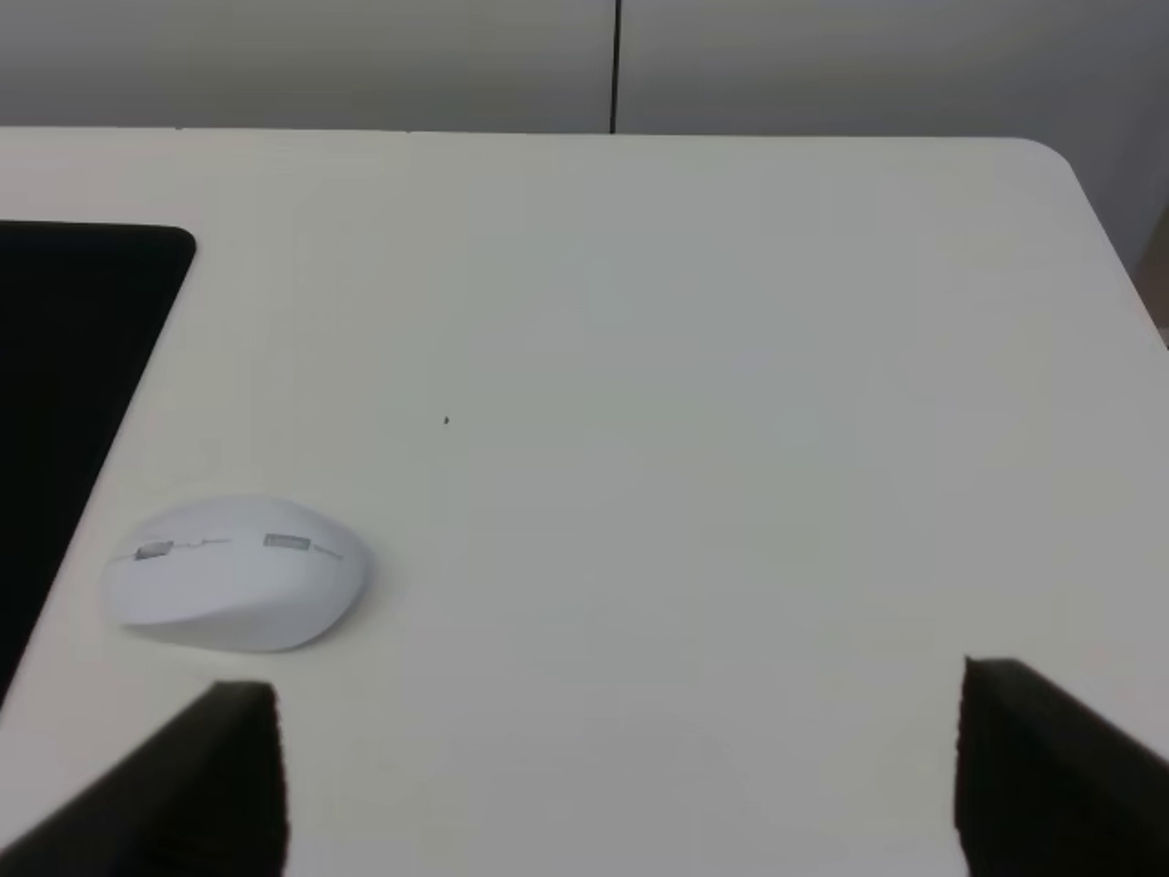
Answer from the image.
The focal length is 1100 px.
* **required jaw opening for the mouse at x=240, y=574:** 6 centimetres
* **the mouse at x=240, y=574 major axis length:** 9 centimetres
